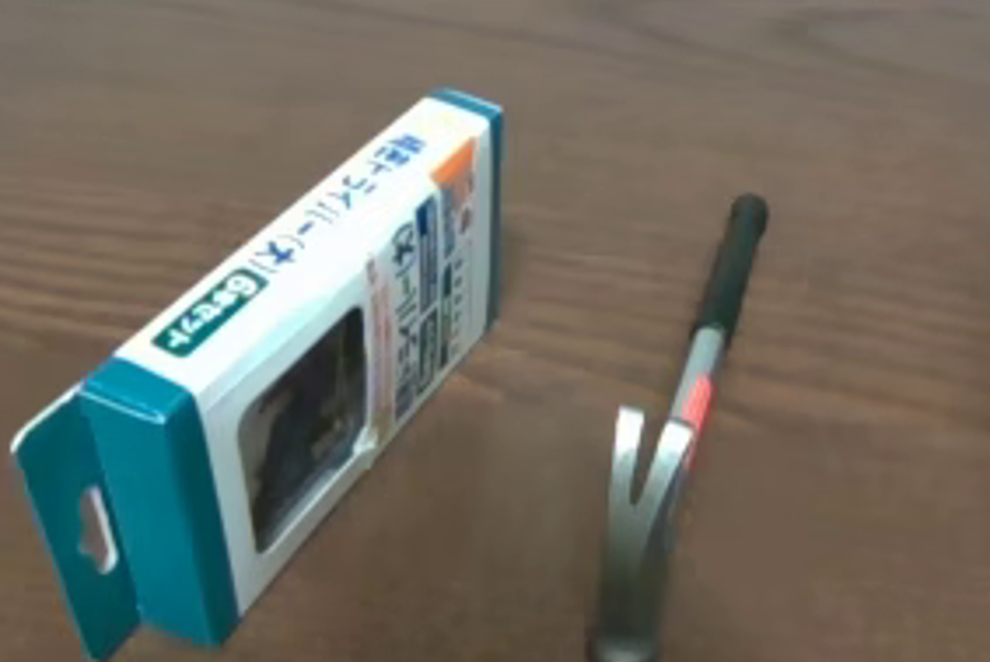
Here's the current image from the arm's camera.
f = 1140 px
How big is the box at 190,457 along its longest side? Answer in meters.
It comes to about 0.142 m.
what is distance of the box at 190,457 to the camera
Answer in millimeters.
About 223 mm from the camera.
